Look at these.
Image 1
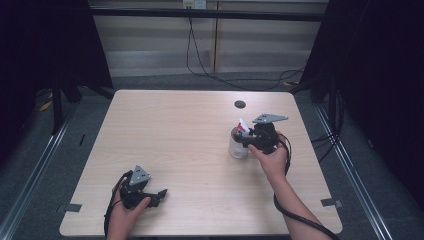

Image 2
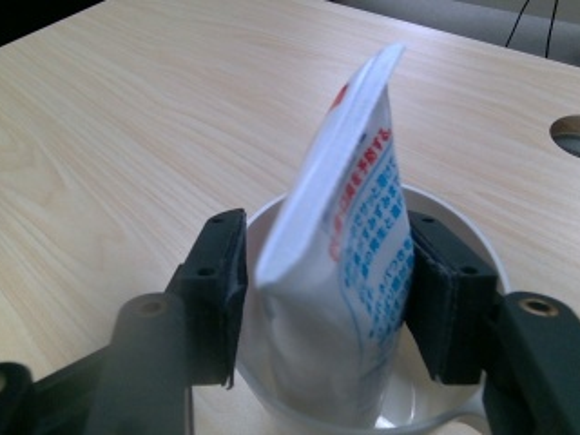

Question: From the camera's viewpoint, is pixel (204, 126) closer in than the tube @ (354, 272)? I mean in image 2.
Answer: No.

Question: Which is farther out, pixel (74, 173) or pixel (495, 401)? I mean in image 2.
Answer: Pixel (74, 173).

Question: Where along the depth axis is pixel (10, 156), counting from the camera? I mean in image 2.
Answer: 31.4 centimetres.

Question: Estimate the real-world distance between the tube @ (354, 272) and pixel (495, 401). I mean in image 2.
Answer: 3.4 centimetres.

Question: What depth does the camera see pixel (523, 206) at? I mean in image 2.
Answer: 23.7 centimetres.

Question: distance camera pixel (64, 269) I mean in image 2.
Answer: 23.7 centimetres.

